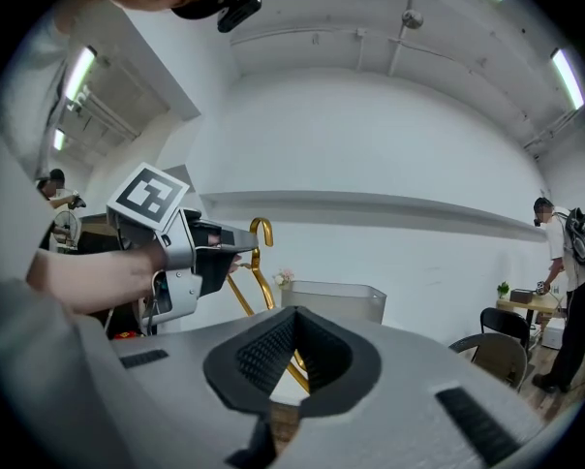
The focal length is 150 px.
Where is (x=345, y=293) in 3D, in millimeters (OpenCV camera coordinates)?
(243, 272, 625)

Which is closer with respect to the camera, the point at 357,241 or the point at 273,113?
the point at 357,241

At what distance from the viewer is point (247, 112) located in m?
1.03

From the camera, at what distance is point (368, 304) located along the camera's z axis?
40.4 cm

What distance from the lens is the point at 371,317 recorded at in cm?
39.6

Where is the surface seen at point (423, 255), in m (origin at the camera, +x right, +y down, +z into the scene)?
(0.885, 0.140, 0.779)

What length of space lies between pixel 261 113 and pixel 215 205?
0.85m

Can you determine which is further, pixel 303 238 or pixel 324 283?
pixel 303 238

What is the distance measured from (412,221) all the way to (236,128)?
1.51 metres

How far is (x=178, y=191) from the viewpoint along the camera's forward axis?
12.8cm

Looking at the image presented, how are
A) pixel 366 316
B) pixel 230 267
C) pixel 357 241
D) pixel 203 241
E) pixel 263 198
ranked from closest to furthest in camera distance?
pixel 203 241, pixel 230 267, pixel 366 316, pixel 357 241, pixel 263 198

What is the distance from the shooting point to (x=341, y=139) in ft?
2.78

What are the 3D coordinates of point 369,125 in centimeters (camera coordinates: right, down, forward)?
(55.9, -80.0, 84.6)

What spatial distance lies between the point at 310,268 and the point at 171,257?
813 mm

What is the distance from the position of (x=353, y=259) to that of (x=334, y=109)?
113.0cm

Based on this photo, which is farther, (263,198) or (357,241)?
(263,198)

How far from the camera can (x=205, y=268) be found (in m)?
0.18

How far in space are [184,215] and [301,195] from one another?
0.80 m

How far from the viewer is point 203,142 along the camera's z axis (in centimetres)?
88.9

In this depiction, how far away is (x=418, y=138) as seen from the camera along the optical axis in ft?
2.54

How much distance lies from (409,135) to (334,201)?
2.657 feet

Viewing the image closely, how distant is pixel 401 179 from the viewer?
73.8 centimetres

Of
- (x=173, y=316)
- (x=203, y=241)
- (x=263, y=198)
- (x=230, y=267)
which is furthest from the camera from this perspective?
(x=263, y=198)
